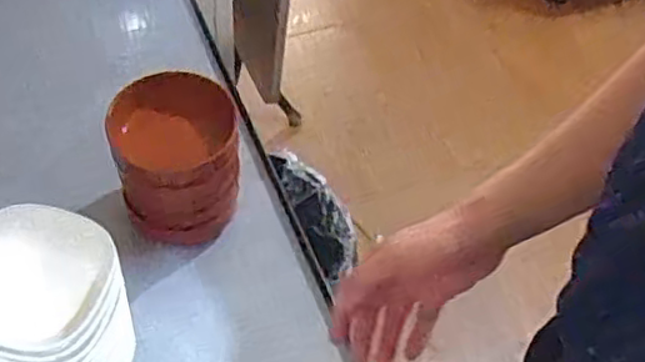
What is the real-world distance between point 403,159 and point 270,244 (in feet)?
5.003

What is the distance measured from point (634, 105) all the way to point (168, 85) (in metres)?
0.378

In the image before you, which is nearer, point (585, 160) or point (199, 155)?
point (585, 160)

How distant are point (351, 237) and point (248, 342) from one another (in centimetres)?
63.5

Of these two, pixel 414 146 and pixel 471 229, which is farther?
pixel 414 146

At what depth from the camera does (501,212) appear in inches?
21.09

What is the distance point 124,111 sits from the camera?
0.654 metres

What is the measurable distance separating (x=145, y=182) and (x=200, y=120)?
0.260 feet

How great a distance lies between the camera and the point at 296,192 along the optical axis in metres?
1.330

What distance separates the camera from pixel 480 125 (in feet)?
8.239

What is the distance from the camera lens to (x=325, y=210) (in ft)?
4.300

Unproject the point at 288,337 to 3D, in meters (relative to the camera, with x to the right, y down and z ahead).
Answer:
(-0.032, 0.138, 0.667)

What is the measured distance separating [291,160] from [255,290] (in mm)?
705

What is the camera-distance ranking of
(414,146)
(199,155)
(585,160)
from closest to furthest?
(585,160) < (199,155) < (414,146)

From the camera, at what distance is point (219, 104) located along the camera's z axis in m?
0.678

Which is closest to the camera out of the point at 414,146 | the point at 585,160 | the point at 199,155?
the point at 585,160

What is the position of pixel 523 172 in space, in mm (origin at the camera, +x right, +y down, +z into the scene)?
(129, -6, 528)

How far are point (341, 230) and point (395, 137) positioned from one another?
93.2 cm

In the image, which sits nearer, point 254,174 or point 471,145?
point 254,174

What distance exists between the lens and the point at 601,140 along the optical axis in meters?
0.517

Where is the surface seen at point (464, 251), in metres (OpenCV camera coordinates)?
(0.094, 0.048, 0.544)

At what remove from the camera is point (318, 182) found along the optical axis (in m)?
1.348

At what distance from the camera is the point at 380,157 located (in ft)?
7.125
